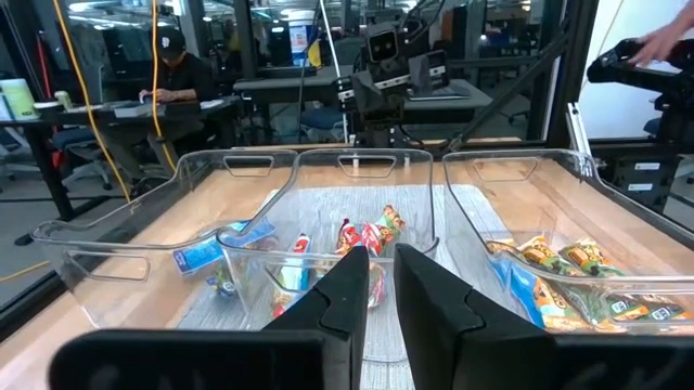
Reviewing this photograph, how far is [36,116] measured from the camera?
216.9 centimetres

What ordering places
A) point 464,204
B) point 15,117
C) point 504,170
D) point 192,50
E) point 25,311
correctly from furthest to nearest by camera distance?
point 15,117, point 192,50, point 504,170, point 464,204, point 25,311

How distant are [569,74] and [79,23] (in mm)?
2776

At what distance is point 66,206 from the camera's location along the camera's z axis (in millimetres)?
2693

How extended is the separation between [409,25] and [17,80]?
267.1cm

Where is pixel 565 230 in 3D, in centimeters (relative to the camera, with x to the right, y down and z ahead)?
(29.2, 4.3, 47.2)

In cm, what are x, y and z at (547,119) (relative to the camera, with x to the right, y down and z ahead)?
(42.4, -17.0, 75.0)

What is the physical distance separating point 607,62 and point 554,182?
28.6 cm

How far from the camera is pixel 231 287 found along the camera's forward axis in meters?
0.346

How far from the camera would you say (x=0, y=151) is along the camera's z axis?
3.250 metres

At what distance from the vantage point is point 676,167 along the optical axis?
693 mm

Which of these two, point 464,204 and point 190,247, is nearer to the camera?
point 190,247

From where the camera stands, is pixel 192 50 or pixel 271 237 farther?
pixel 192 50

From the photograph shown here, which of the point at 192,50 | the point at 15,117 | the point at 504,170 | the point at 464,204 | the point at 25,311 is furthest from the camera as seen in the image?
the point at 15,117

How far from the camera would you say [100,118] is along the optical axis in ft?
6.294

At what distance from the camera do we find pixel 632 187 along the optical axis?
724 millimetres

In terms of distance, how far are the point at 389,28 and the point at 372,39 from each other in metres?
0.030

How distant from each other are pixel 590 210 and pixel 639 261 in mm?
129

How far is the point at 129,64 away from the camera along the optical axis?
232.3 cm

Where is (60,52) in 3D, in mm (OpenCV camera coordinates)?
(-1861, -940, 2229)

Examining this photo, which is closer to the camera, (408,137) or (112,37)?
(408,137)

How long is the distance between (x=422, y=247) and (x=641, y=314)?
20.5 cm

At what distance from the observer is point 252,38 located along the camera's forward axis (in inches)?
41.78
